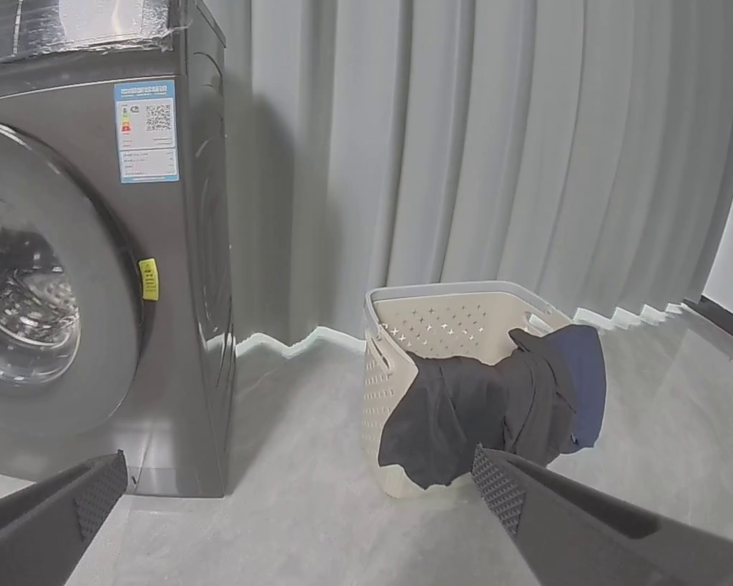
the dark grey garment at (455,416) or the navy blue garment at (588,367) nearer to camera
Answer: the dark grey garment
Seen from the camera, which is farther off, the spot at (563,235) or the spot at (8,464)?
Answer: the spot at (563,235)
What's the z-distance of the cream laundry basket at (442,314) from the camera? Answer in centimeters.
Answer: 82.6 cm
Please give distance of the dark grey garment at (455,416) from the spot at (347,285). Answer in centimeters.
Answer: 65.6 cm
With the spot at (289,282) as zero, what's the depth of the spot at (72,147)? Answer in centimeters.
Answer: -70.1 cm
